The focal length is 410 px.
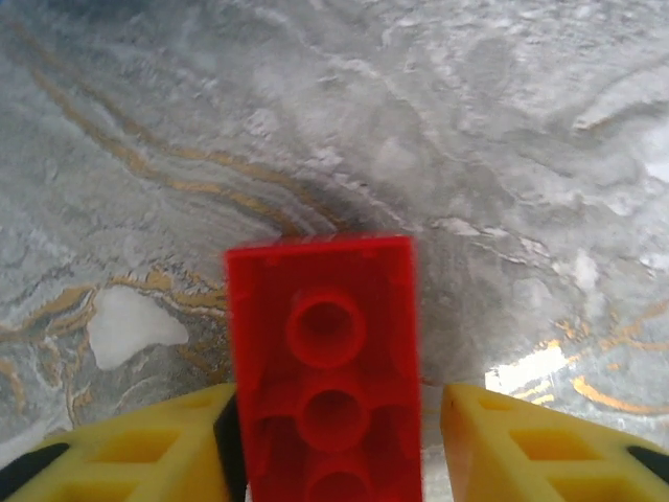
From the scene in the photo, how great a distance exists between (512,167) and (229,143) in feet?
0.205

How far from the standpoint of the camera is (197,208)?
0.089 metres

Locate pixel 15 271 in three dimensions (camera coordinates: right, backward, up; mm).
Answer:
(-71, -88, -4)

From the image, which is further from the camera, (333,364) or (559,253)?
(559,253)

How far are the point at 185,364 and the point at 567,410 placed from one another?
0.092 meters

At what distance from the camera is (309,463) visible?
7.5cm

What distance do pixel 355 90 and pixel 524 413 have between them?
0.071 metres

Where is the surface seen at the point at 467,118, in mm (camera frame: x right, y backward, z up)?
(28, -89, 29)

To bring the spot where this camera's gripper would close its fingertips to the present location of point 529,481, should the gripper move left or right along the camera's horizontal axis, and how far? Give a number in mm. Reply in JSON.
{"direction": "right", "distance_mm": 24}

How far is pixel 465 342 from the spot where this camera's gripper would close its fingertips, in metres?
0.031

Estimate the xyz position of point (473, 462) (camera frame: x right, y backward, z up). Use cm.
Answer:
(2.3, -7.2, -3.7)

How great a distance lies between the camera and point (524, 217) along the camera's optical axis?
0.093 meters

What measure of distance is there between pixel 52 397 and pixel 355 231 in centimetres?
7.8

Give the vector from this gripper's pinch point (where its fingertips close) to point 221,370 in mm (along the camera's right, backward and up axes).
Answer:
(-28, -1, 8)

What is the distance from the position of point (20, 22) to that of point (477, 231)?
0.344ft

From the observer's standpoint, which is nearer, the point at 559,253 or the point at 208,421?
the point at 208,421

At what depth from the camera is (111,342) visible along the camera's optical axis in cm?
9.1

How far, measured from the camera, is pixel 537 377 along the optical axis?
0.320 ft

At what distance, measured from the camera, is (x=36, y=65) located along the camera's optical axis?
3.28 inches

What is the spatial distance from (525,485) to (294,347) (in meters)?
0.040

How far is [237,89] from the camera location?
0.086 meters

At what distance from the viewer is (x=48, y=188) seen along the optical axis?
8.6 cm

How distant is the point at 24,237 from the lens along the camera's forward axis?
0.287 ft
